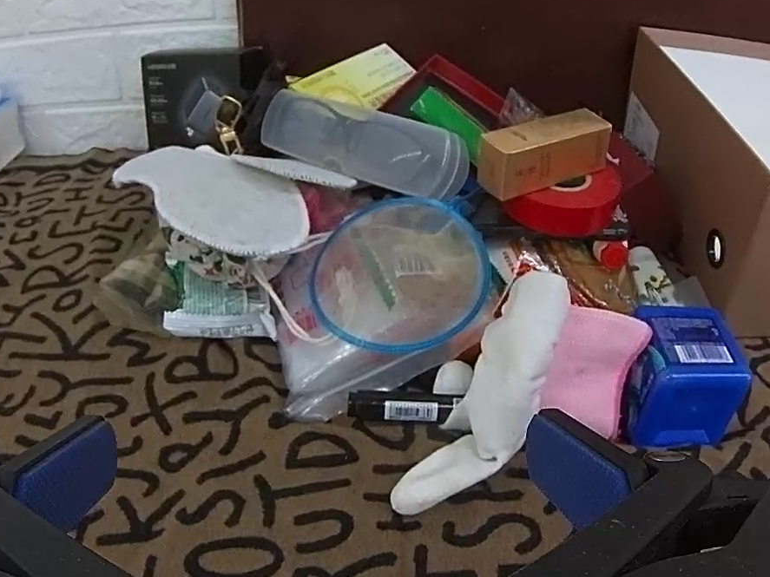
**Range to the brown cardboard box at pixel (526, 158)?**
around 33.4 cm

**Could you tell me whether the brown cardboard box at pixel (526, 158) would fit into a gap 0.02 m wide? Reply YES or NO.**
NO

